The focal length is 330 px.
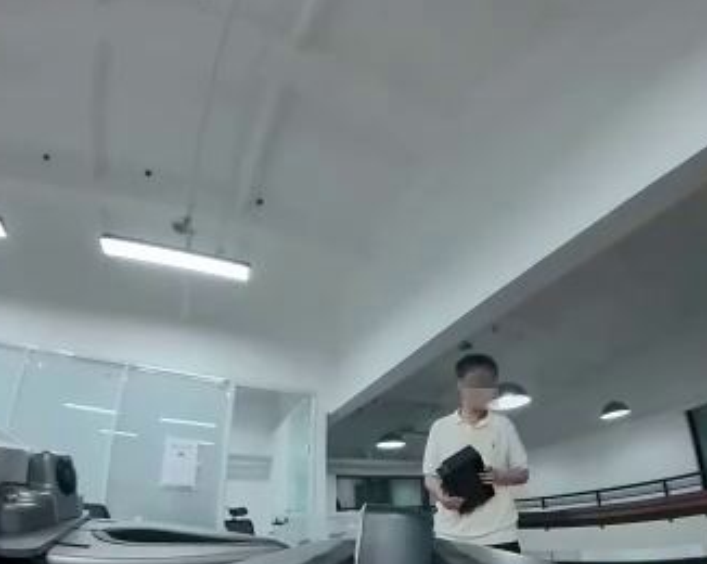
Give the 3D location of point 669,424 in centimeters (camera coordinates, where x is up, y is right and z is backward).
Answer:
(-223.5, 584.4, -406.4)

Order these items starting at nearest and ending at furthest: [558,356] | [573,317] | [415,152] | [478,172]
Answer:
1. [478,172]
2. [415,152]
3. [573,317]
4. [558,356]

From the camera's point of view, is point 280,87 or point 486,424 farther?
point 280,87

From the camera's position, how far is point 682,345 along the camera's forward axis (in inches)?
169.61

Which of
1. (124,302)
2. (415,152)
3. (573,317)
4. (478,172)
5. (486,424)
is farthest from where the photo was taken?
(573,317)

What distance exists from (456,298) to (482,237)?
0.457 meters

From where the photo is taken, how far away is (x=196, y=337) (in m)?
3.945

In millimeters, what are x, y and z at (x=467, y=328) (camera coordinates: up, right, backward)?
(-311, 810, -2243)

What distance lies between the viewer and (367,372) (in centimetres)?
330.1

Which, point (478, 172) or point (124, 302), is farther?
point (124, 302)

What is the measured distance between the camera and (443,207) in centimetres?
279.5

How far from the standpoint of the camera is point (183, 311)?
3.901 meters

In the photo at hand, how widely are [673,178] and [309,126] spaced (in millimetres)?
2772

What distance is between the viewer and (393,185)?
3.464m

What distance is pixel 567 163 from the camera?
168.1 centimetres

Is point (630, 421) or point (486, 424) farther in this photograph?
point (630, 421)

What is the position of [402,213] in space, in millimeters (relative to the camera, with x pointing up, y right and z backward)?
(727, 501, -3520)

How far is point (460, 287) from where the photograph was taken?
225.4 cm

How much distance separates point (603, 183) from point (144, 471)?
4.486 m

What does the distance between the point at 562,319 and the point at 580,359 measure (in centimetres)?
170.1

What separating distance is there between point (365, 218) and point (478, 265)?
186.4 centimetres

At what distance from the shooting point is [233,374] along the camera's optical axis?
12.674ft

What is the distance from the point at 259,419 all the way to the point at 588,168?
4593mm
